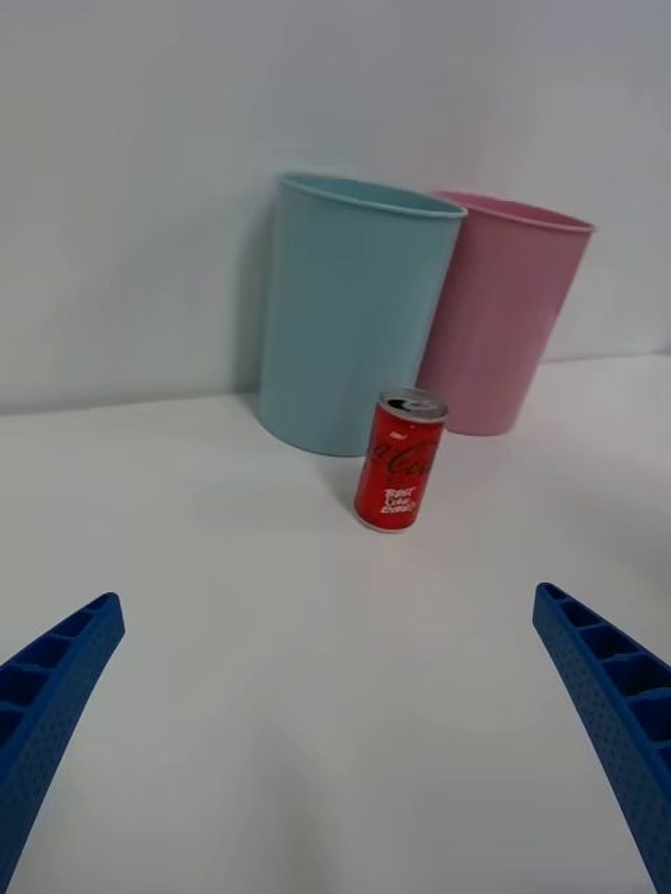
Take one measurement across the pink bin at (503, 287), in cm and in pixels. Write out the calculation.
Physical span ≈ 26.1 cm
Edge pixels: (475, 434), (519, 205)
Span in the image = sqrt((519 - 475)^2 + (434 - 205)^2) = 233 px
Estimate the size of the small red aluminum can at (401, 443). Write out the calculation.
Physical span ≈ 11.1 cm
Edge pixels: (378, 529), (417, 390)
Span in the image = sqrt((417 - 378)^2 + (529 - 390)^2) = 144 px
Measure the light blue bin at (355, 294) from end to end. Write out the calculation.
Physical span ≈ 26.6 cm
Edge pixels: (330, 453), (374, 184)
Span in the image = sqrt((374 - 330)^2 + (453 - 184)^2) = 273 px
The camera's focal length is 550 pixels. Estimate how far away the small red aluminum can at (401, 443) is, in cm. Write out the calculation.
Distance = focal length * physical span / span in the image = 550 * 11.1 / 144 = 42.4 cm
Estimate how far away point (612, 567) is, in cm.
42.5
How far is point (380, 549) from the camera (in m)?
0.408
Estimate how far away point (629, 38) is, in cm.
60.4
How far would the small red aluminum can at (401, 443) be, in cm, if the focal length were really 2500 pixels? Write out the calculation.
Distance = focal length * physical span / span in the image = 2500 * 11.1 / 144 = 192.7 cm
